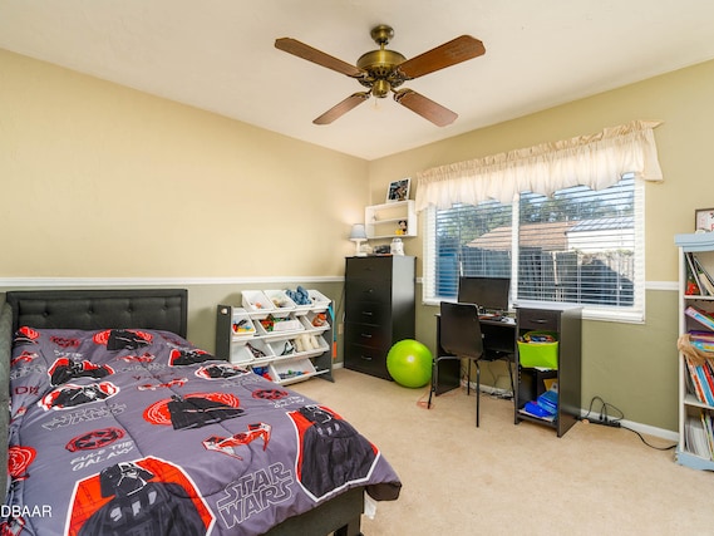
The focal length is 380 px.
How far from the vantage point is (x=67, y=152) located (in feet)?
9.16

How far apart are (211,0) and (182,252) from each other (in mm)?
2019

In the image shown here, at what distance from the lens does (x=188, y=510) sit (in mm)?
1129

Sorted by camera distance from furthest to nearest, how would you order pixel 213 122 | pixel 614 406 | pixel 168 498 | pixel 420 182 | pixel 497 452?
1. pixel 420 182
2. pixel 213 122
3. pixel 614 406
4. pixel 497 452
5. pixel 168 498

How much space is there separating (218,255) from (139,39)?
1.81 m

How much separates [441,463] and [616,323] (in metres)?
1.81

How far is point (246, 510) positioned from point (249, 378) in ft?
3.14

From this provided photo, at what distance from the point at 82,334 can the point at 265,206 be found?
2.02 m

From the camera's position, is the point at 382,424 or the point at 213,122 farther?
the point at 213,122

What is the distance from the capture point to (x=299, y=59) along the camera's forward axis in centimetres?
261

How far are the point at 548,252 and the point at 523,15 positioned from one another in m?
1.99

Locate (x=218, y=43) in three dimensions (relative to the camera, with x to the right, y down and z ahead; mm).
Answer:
(-894, -1453, 2455)

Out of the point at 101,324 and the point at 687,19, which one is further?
the point at 101,324

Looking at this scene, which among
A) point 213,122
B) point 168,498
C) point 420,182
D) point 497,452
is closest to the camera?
point 168,498

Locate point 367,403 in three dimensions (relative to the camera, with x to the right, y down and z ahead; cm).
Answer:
(9, 120, 339)

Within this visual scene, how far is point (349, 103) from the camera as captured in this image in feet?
8.24

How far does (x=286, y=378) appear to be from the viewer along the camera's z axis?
374cm

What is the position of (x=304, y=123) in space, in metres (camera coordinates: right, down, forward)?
(-0.53, -1.44, 3.80)

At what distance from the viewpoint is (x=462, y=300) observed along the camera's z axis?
373cm

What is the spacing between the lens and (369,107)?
337 cm

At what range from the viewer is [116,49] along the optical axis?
8.39 feet

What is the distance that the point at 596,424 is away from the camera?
118 inches

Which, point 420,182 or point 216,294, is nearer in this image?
point 216,294
